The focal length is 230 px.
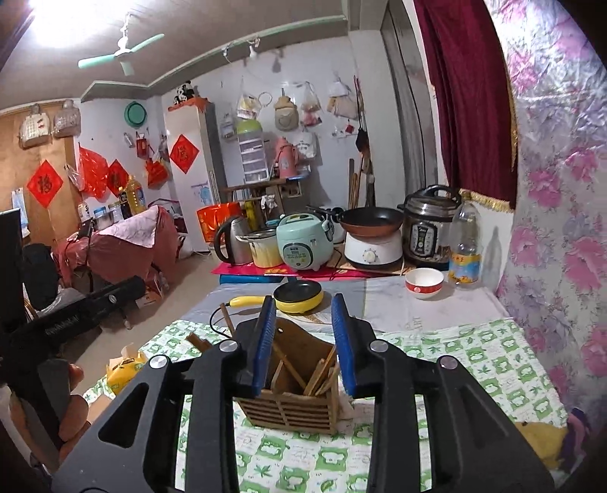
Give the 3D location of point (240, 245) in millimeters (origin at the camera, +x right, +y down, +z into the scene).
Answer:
(-297, 14, 1063)

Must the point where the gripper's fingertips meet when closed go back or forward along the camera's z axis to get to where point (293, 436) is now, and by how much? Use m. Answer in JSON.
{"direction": "forward", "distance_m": 0.147}

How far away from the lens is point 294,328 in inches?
11.31

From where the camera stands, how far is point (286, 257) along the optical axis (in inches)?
35.27

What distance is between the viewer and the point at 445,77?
2.136ft

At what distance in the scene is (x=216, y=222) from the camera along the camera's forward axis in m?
1.990

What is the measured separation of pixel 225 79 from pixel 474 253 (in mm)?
2824

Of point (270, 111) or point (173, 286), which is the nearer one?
point (173, 286)

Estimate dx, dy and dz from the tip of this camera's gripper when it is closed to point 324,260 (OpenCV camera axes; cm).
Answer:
(7.8, 3.1, 77.9)

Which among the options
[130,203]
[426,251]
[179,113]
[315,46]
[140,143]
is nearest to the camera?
[426,251]

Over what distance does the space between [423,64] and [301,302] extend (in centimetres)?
133.2

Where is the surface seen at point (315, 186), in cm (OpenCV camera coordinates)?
(12.6, -60.3, 242.2)

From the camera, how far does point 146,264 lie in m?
1.526

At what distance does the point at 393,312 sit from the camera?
0.587m

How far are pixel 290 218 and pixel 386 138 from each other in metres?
1.532

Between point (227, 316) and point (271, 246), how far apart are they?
670mm

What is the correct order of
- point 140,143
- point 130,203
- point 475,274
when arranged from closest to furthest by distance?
point 475,274 < point 130,203 < point 140,143

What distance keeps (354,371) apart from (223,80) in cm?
295.1

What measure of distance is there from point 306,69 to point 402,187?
5.119 ft

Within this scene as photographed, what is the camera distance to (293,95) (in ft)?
6.790

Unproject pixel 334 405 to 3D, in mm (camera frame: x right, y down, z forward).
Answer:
(42, 221, 258)

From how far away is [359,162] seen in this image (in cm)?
222.3

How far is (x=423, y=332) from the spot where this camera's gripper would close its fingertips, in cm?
46.9

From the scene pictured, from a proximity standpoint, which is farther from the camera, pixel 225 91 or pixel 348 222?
pixel 225 91

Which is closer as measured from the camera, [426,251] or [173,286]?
[426,251]

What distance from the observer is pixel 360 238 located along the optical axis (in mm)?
820

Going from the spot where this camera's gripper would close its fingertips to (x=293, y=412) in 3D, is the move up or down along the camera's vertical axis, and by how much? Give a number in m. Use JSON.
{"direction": "down", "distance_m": 0.200}
